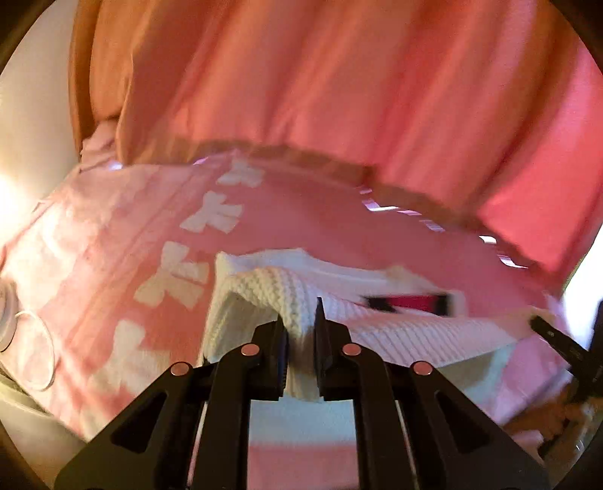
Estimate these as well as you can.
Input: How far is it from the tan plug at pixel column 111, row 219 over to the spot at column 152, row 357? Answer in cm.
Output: Tan plug not found.
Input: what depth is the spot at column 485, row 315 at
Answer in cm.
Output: 41.2
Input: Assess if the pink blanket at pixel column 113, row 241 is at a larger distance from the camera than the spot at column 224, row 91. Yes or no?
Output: No.
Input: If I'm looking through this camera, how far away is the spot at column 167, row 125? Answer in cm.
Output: 37.4
